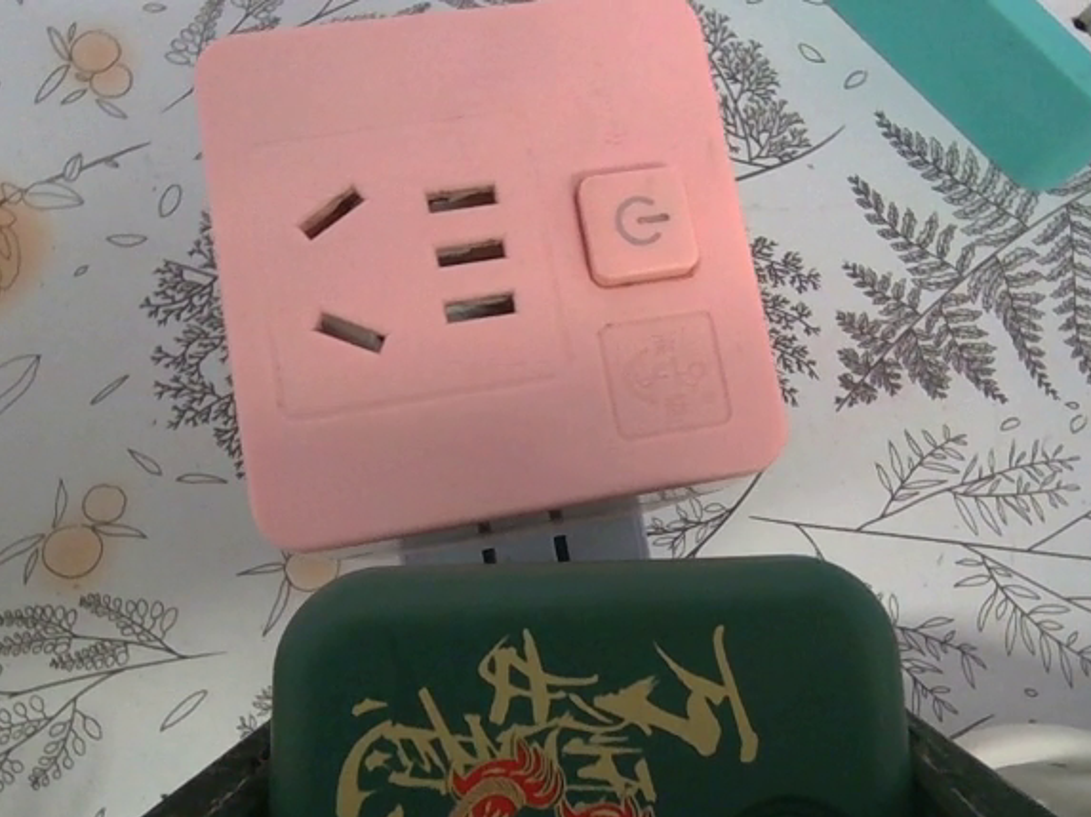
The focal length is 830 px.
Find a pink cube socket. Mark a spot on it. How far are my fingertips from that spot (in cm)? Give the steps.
Where the fingertips would meet: at (590, 752), depth ≈ 9.5 cm
Pink cube socket: at (501, 353), depth ≈ 9.0 cm
Forward = object depth - fingertip depth = 9.0 - 9.5 = -0.5 cm
Right of the fingertips ≈ -1.0 cm
Down from the fingertips ≈ -4.5 cm
Straight-line distance = √(forward² + right² + down²) = √((-0.5)² + (-1.0)² + (-4.5)²) = 4.6 cm
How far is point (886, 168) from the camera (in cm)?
19.2
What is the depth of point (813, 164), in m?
0.19
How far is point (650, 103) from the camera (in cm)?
9.5
